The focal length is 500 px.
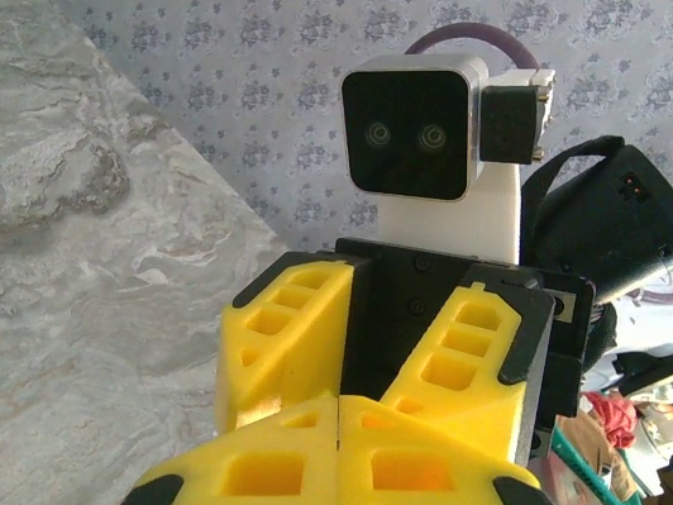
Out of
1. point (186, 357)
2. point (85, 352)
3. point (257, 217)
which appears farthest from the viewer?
point (257, 217)

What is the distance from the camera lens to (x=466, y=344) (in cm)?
12.0

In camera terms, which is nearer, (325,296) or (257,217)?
(325,296)

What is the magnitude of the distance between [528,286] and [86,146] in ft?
1.786

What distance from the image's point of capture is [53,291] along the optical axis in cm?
42.8

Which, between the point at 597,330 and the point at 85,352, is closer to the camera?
the point at 597,330

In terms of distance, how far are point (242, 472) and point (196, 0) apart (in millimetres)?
726

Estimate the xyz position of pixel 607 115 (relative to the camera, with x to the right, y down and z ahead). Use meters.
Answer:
(0.331, -0.167, 0.600)

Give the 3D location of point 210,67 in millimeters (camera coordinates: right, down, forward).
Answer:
(-181, -265, 702)

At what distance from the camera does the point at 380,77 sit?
150 mm

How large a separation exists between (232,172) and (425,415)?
70.9 cm

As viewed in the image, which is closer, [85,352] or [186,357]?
[85,352]

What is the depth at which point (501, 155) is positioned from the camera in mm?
148

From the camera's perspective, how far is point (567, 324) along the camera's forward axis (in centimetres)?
15.8

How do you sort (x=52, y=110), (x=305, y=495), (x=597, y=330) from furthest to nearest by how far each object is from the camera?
(x=52, y=110)
(x=597, y=330)
(x=305, y=495)

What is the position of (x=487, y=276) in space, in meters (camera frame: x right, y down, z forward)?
(0.044, 0.007, 0.145)

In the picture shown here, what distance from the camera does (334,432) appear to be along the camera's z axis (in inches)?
2.98

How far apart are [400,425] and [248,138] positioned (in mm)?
700

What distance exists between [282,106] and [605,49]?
1.352 feet

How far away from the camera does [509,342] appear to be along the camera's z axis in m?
0.117

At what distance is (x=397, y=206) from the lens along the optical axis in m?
0.173

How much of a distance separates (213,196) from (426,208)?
54.0cm

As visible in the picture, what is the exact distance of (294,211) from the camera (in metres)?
0.769
